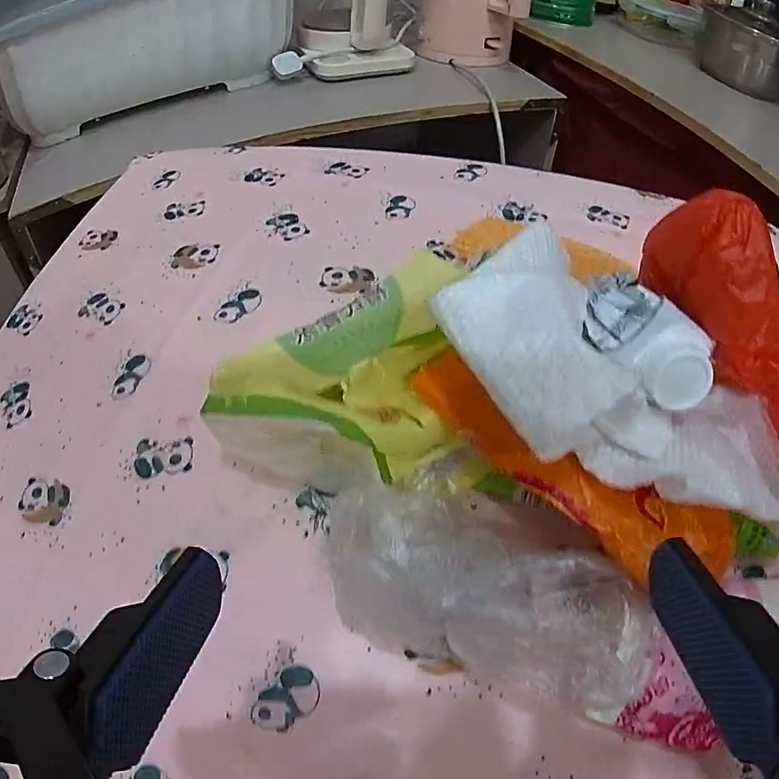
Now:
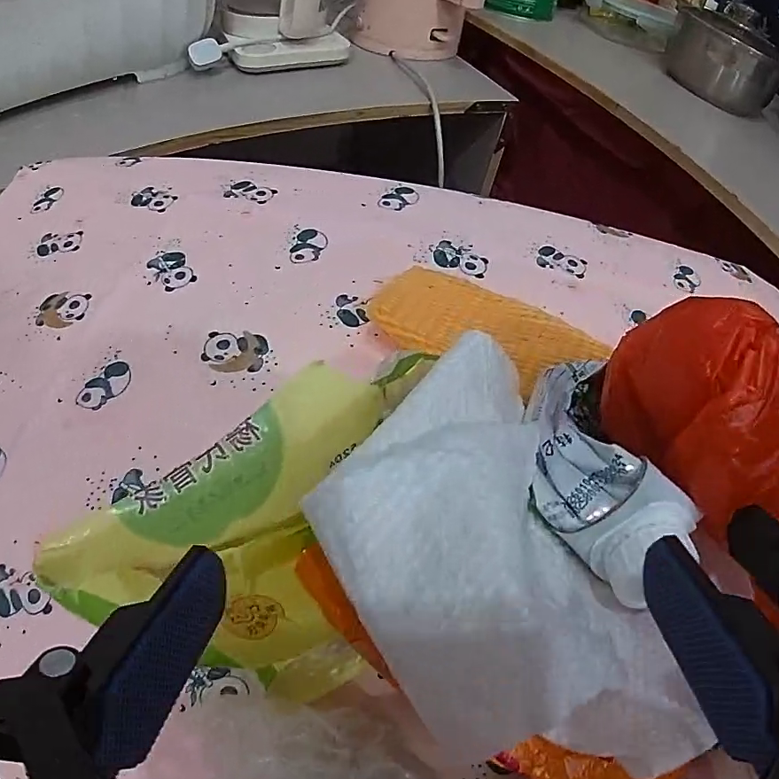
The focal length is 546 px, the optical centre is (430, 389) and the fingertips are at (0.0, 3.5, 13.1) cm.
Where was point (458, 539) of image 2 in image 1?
[534, 310]
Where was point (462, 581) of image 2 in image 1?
[538, 329]
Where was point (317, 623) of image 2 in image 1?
[429, 422]
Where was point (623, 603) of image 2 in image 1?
[659, 404]
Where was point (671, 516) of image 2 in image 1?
[685, 335]
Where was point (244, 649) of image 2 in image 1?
[372, 435]
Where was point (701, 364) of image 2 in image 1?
[698, 229]
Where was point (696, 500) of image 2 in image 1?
[708, 331]
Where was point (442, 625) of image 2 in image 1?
[526, 355]
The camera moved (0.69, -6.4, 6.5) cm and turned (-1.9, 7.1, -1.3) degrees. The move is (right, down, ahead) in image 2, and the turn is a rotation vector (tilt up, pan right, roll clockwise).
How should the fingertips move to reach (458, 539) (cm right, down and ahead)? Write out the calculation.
In image 1: (534, 310)
Lens distortion: small
Corrected for the turn = (534, 310) rotated by (1.9, -7.1, 1.3) degrees = (467, 294)
Disparity in y = 294 - 539 = -245 px
Pixels from centre = 294 - 389 = -95 px
Depth = (focal length * move down - pixels from centre * move ahead) / disparity = (546 * (-6.4) - (-95) * 6.5) / (-245) = (-3494.4 - (-617.5)) / (-245) = -2876.9 / (-245) = 11.7 cm
Right of the camera = (x - centre x) * depth / focal length = (458 - 430) * 11.7 / 546 = 0.6 cm
Down from the camera = (y - centre y) * depth / focal length = (539 - 389) * 11.7 / 546 = 3.2 cm
Offset = (right, down, depth) - fingertips = (0.6, 3.2, 11.7) - (0.0, 3.5, 13.1) = (0.6, -0.3, -1.4) cm
Between the fingers? yes
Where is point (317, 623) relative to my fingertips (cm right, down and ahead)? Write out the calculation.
In image 1: (429, 422)
Lens distortion: too large to triangulate
Depth by eye: about 14.7 cm
Right of the camera: about -3.3 cm
Down from the camera: about 6.9 cm
Offset = (right, down, depth) - fingertips = (-3.3, 6.9, 14.7) - (0.0, 3.5, 13.1) = (-3.3, 3.4, 1.6) cm
Between the fingers? no
